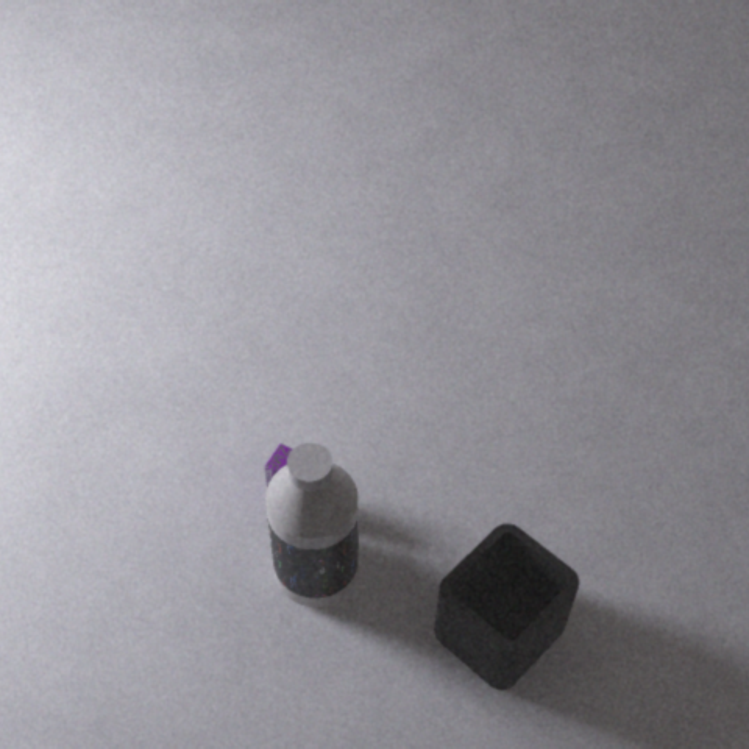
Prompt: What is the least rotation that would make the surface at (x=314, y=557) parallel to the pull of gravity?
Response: ~0°.

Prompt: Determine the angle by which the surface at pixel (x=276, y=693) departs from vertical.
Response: ~90°.

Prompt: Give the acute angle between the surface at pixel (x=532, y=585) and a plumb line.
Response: ~1°.

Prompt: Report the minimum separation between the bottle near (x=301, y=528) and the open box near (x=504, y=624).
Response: ~6.7 cm.

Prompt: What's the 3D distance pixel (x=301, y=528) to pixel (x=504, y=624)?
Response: ~17.9 cm.

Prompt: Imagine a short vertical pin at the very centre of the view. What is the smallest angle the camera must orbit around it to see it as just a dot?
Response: ~37°.

